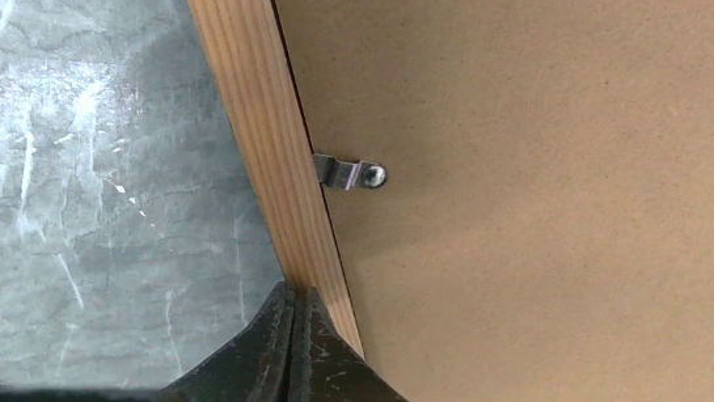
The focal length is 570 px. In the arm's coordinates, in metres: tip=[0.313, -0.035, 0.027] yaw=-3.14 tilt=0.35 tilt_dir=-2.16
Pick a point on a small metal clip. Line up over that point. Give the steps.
Small metal clip: at (342, 174)
Spot straight below the gripper: (291, 260)
Offset right in the image ≈ 0.013 m
Offset up in the image ≈ 0.029 m
Image right, in the arm's axes = (cos(yaw), sin(yaw)) = (cos(-3.14), sin(-3.14)) = (-1.000, -0.002)
Image up, in the arm's axes = (-sin(yaw), cos(yaw)) = (0.002, -1.000)
Move = offset right * image right + offset up * image up = 0.013 * (-1.000, -0.002) + 0.029 * (0.002, -1.000) = (-0.013, -0.029) m
Target = tip + move = (0.313, -0.035) + (-0.013, -0.029) = (0.300, -0.064) m
Length of the move = sqrt((-0.013)^2 + (-0.029)^2) = 0.032 m
Lined up already (within 0.02 m)? 0.032 >= 0.02, so no
